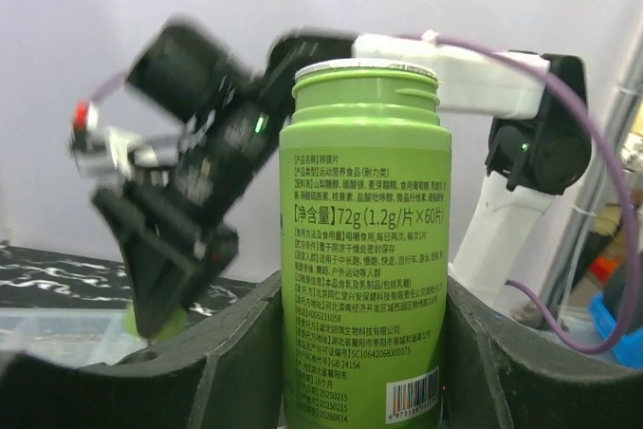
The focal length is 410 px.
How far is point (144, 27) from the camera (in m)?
0.64
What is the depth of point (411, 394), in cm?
10.7
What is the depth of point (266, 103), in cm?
32.0
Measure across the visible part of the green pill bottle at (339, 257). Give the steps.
Actual size ≈ 4.5 cm
Opposite edges: (281, 257), (447, 257)
Apparent size = 447 - 281 = 166 px
